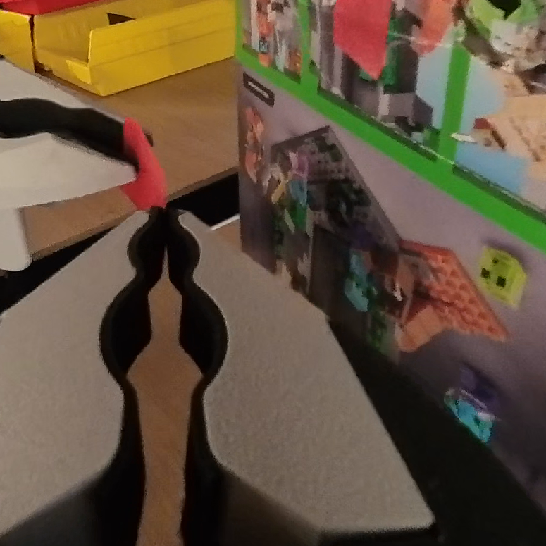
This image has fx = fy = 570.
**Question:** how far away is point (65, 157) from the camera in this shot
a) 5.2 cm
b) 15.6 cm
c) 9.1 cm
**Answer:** b)

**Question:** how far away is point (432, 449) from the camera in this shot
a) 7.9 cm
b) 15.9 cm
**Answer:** a)

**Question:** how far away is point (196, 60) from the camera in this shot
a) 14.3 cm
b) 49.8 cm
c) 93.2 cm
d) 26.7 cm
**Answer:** c)

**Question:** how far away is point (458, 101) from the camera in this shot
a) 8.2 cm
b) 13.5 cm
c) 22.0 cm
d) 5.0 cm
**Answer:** b)

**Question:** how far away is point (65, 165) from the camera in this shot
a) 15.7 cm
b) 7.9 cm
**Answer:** a)

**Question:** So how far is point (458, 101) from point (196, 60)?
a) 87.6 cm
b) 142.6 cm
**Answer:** a)

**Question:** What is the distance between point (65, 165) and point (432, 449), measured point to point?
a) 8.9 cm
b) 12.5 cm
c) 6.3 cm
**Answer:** b)

